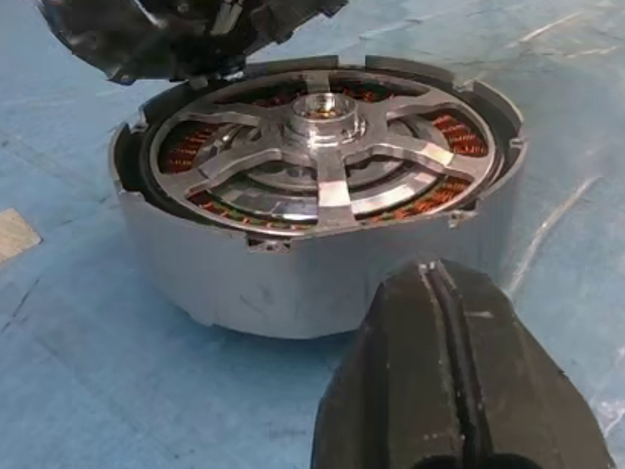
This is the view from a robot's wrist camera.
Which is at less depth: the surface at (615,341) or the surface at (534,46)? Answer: surface at (615,341)
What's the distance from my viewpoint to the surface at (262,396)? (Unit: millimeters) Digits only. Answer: 119
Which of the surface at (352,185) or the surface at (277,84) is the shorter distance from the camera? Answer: surface at (352,185)
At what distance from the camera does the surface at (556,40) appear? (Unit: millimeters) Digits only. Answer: 278
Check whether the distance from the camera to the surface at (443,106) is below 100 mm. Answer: no
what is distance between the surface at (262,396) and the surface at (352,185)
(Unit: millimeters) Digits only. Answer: 47
